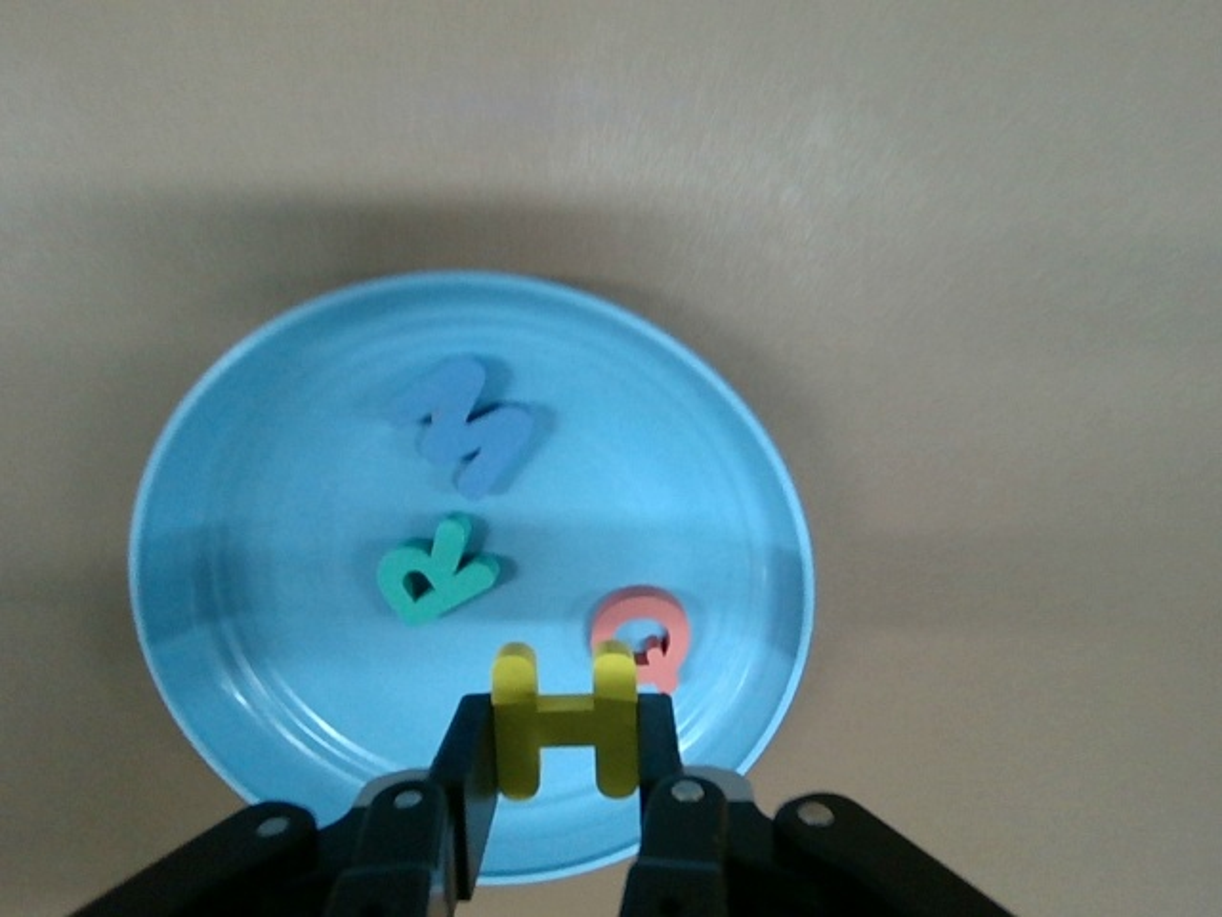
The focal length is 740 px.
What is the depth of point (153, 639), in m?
0.214
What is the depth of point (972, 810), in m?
0.268
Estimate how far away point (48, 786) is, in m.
0.258
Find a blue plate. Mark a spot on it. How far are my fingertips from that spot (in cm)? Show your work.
Where the fingertips would meet: pixel (567, 730), depth ≈ 16.4 cm
Blue plate: pixel (287, 476), depth ≈ 21.9 cm
Ahead = object depth − fingertip depth = 21.9 − 16.4 = 5.5 cm
Right of the fingertips ≈ -8.7 cm
Down from the fingertips ≈ -5.5 cm
Distance = √(ahead² + right² + down²) = √(5.5² + (-8.7)² + (-5.5)²) = 11.7 cm
